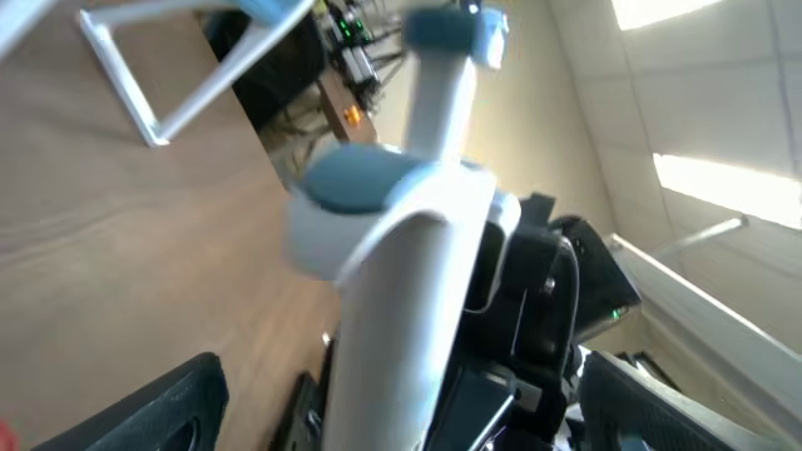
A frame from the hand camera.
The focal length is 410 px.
the white shaft near (407, 288) range from camera - 8.1 cm
side offset from the gripper to the white shaft near (407, 288) - Right: 0.3 cm
Wrist camera up/down from the gripper's centerline toward the white shaft near (407, 288) - Up
